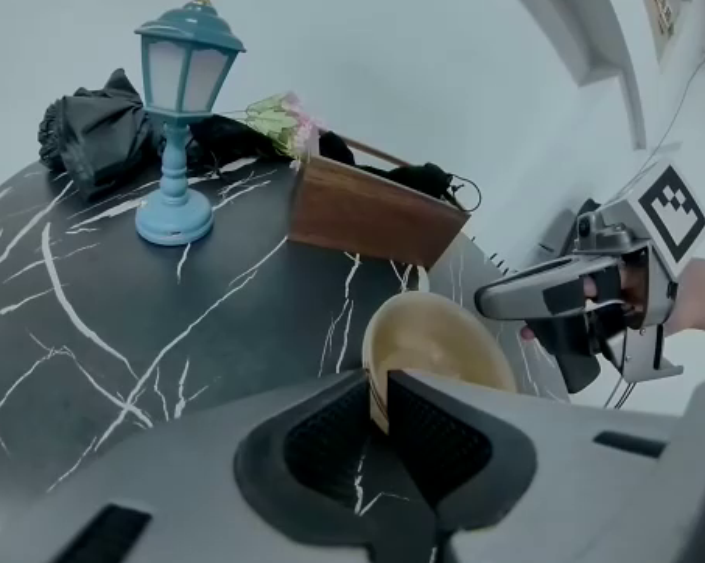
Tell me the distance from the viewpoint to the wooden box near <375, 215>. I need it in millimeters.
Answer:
Its depth is about 239 mm.
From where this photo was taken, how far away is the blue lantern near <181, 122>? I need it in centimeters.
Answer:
It's about 12.9 cm away.
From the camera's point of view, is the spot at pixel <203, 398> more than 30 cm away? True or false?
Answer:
false
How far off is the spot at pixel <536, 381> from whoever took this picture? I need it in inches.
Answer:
It's about 9.4 in away.
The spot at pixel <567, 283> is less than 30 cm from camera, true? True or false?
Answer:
true
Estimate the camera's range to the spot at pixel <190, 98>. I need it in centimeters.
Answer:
11.5 cm, roughly.
